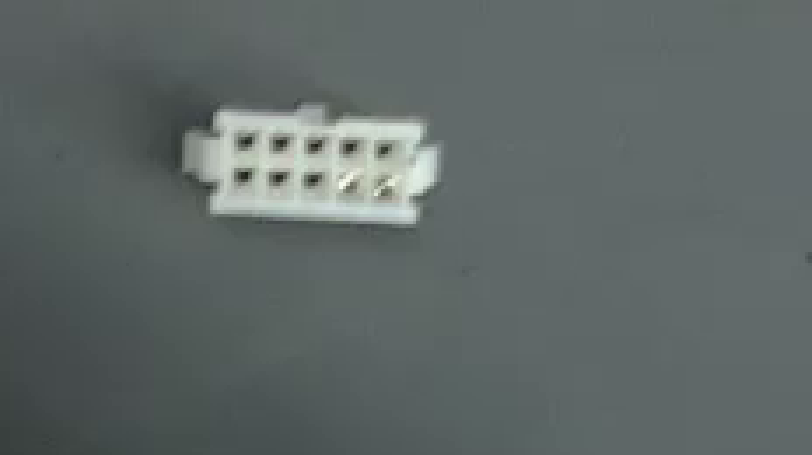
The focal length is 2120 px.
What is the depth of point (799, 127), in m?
0.28
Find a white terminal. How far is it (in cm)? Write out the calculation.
Location: (274, 166)
Edges: (183, 157), (438, 170)
Size in the image = √((438 - 183)² + (170 - 157)²) = 255 px
True size ≈ 3.1 cm
Depth = focal length × true size / size in the image = 2120 × 3.1 / 255 = 25.8 cm
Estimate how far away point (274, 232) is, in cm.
27.0
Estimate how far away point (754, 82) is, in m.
0.28
